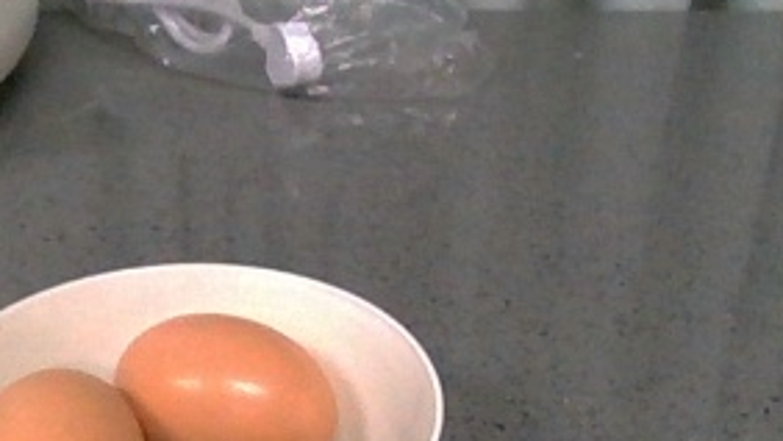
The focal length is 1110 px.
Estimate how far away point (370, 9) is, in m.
0.530
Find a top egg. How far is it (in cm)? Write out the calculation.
Position in the image: (212, 381)
Edges: (118, 386), (331, 386)
Size in the image = 331 − 118 = 213 px
Real size ≈ 5.2 cm
Depth = focal length × real size ÷ size in the image = 1110 × 5.2 ÷ 213 = 27.1 cm
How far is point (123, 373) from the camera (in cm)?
27.4
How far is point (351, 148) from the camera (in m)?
0.487
